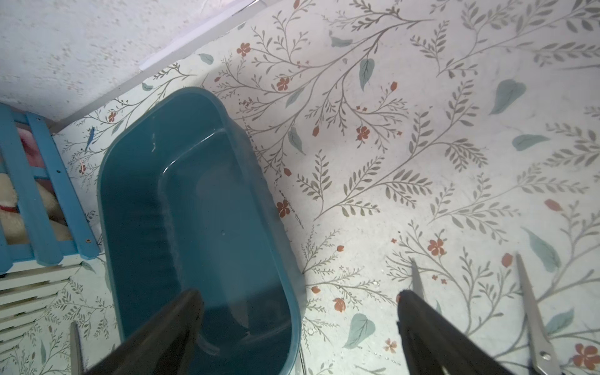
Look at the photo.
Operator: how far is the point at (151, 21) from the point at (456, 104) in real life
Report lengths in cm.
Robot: 39.8 cm
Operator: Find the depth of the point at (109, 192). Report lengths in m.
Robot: 0.234 m
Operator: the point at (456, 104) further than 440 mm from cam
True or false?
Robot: false
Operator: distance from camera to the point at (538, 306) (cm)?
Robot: 15.4 cm
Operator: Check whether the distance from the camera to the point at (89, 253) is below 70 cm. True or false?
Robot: true
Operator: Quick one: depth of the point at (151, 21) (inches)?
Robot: 11.8 in
